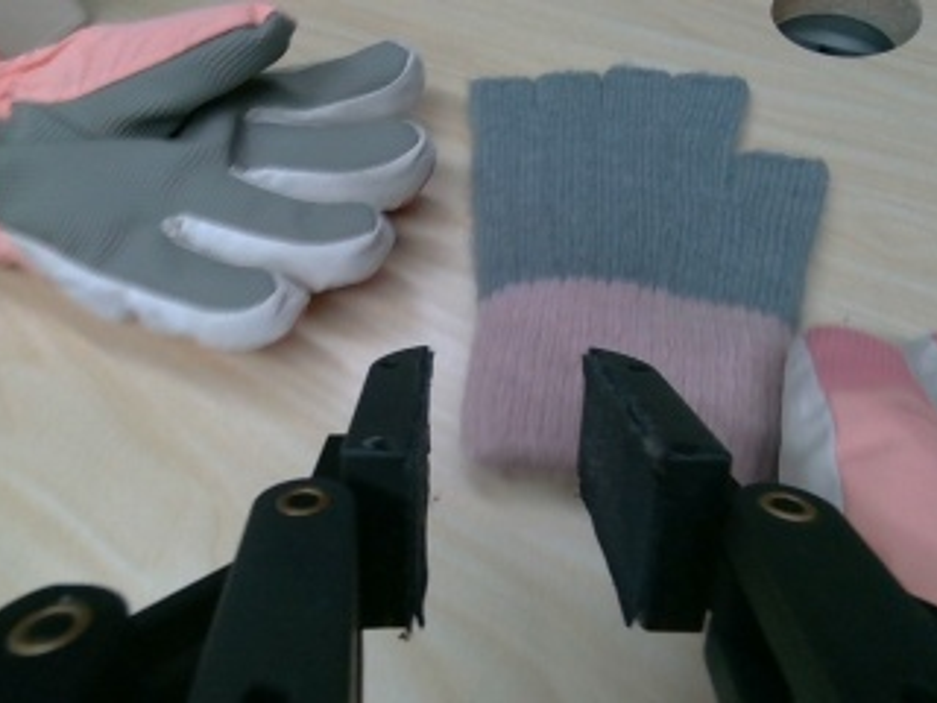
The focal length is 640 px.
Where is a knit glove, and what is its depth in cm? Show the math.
Position in the image: (645, 227)
Endpoints: (479, 267), (803, 277)
Apparent size = sqrt((803 - 479)^2 + (277 - 267)^2) = 324 px
Physical size: about 9.5 cm
Depth = focal length * physical size / apparent size = 640 * 9.5 / 324 = 18.8 cm
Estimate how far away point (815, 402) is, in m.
0.13
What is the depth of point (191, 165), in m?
0.20
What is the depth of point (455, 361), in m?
0.19
